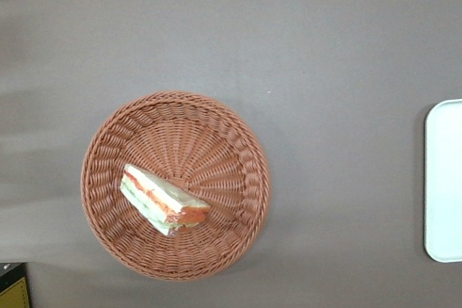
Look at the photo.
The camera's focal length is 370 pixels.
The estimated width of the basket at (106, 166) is 29.3 centimetres.
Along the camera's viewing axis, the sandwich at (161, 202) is 51.2 centimetres out.
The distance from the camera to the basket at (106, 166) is 58.9 centimetres.
